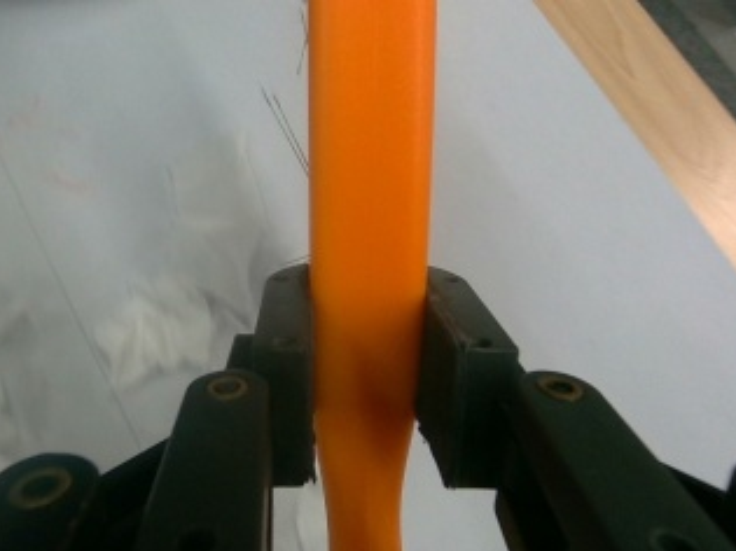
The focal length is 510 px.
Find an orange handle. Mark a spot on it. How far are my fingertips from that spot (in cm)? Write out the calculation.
Where the fingertips would meet: at (357, 309), depth ≈ 11.2 cm
Orange handle: at (370, 64), depth ≈ 8.2 cm
Ahead = object depth − fingertip depth = 8.2 − 11.2 = -3.0 cm
Right of the fingertips ≈ 0.0 cm
Down from the fingertips ≈ -4.1 cm
Distance = √(ahead² + right² + down²) = √((-3.0)² + 0.0² + (-4.1)²) = 5.1 cm
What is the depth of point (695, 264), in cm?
26.4
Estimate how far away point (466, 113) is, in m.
0.267
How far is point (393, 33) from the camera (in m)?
0.081
